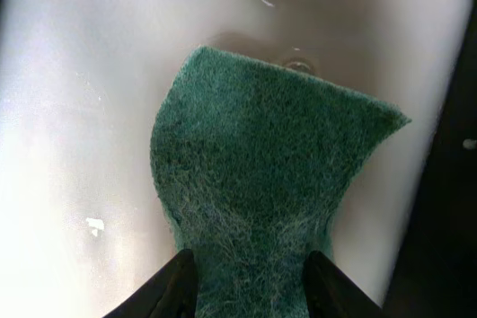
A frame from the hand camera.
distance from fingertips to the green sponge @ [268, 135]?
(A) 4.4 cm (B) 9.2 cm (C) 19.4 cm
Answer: A
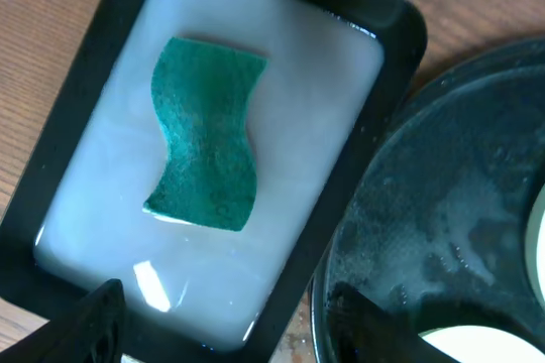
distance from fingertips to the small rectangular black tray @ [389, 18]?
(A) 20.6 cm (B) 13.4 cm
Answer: A
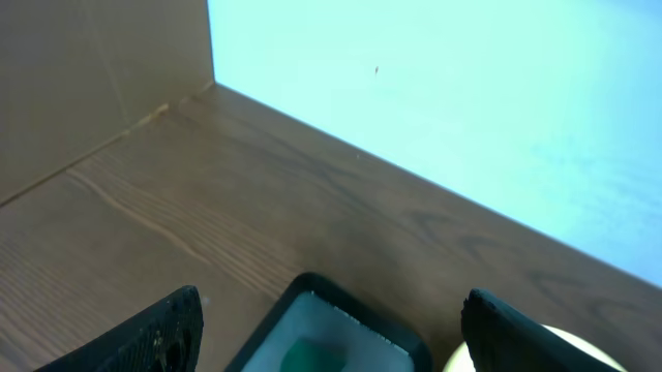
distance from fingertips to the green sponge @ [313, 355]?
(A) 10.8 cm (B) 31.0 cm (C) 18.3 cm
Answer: B
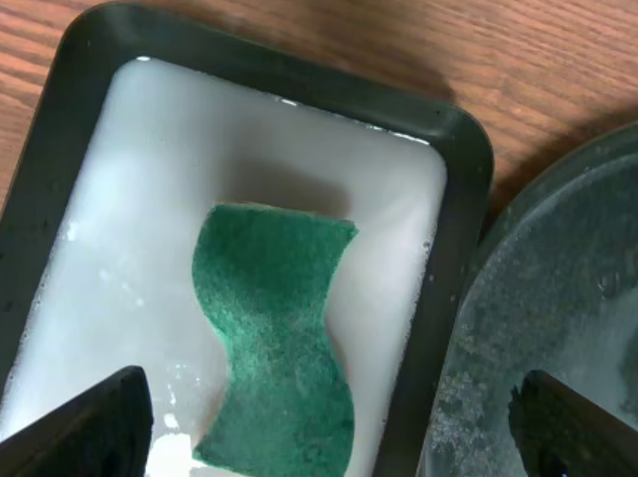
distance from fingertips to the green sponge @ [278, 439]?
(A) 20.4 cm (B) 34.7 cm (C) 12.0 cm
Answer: C
